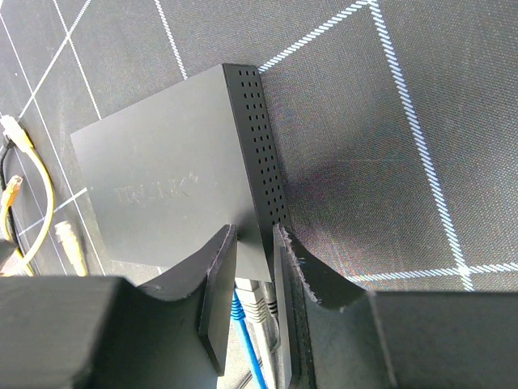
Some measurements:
To drag a cursor across this photo from the grey plug at pixel (261, 296) to the switch, which way would you move the mouse, right or left?
left
If the photo were cut vertically halfway between the switch and the grey plug at pixel (261, 296), would the switch be on the left or right piece?
left
